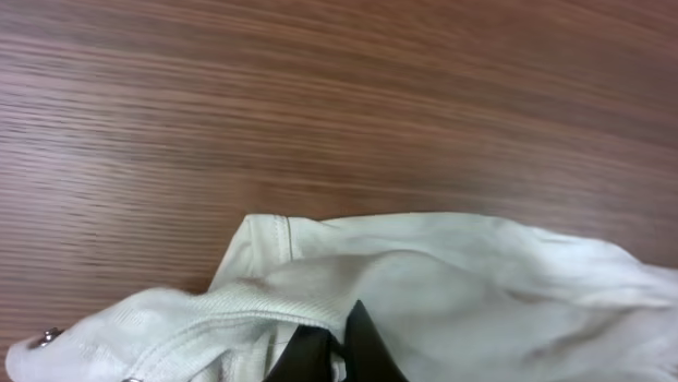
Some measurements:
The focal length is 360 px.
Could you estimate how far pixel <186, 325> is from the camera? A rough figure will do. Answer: Roughly 11 cm.
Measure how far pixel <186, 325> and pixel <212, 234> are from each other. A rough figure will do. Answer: It comes to 4 cm.
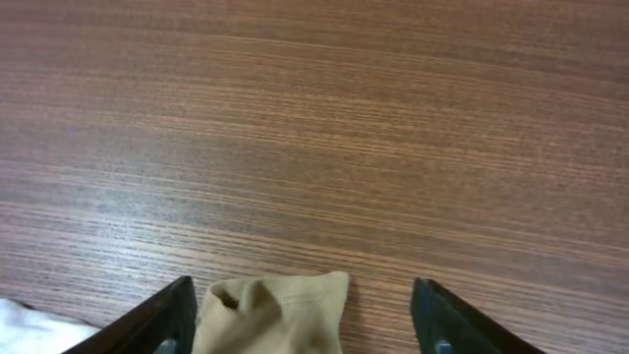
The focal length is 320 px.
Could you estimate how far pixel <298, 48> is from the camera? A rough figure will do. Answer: Roughly 22 cm.
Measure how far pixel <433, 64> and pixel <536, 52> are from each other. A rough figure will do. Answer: It comes to 7 cm.
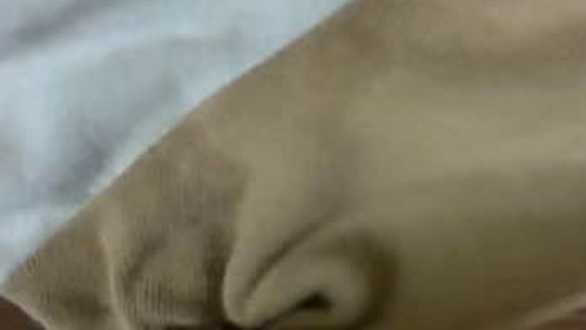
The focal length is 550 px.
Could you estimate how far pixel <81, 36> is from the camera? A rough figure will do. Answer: Roughly 7 cm.
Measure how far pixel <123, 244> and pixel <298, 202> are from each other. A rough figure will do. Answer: It comes to 4 cm.
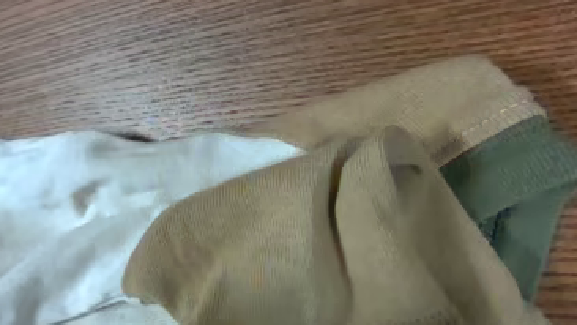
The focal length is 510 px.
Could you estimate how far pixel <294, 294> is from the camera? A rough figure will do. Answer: Roughly 13 cm.
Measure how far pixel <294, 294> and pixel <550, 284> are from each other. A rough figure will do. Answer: It comes to 6 cm.
